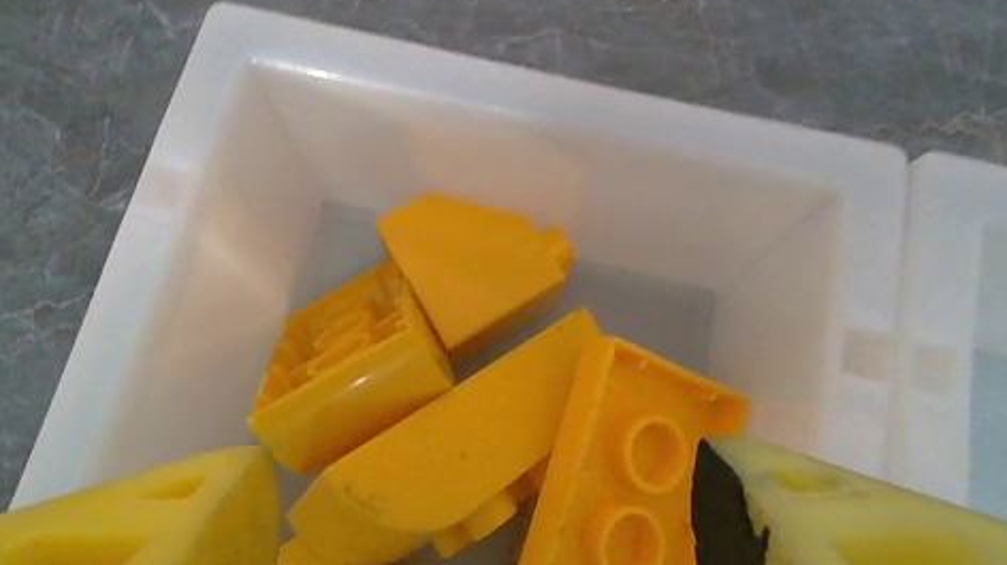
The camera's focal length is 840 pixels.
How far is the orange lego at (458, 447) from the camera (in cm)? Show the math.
Real span ≈ 2.3 cm
Edge pixels: (431, 404), (504, 519)
Apparent span = sqrt((504 - 431)^2 + (519 - 404)^2) = 136 px
Depth = focal length * real span / apparent span = 840 * 2.3 / 136 = 14.2 cm
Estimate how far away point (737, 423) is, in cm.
14.9
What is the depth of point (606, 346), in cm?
14.7
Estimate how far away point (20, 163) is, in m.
0.221
